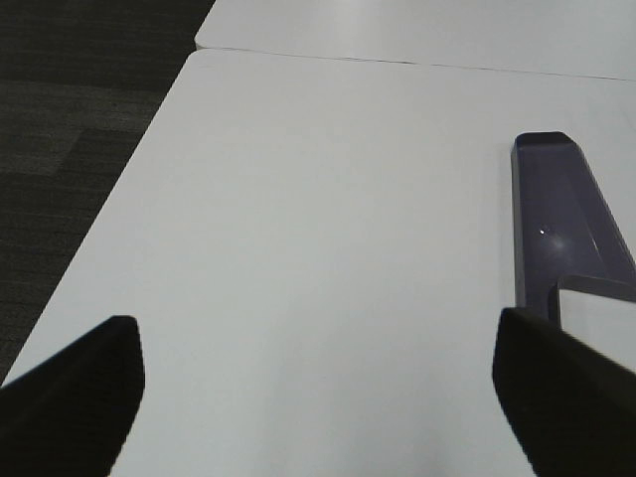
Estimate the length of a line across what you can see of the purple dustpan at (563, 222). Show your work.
Physical size: about 10.0 cm
Edge pixels: (515, 224), (614, 221)
Apparent size = sqrt((614 - 515)^2 + (224 - 221)^2) = 99 px
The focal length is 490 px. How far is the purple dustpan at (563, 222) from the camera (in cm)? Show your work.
Distance from the camera = focal length * physical size / apparent size = 490 * 10.0 / 99 = 49.5 cm
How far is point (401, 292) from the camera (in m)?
0.431
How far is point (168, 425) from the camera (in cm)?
35.0
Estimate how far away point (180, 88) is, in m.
0.629
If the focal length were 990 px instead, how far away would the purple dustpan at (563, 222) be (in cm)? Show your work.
Distance from the camera = focal length * physical size / apparent size = 990 * 10.0 / 99 = 100.0 cm
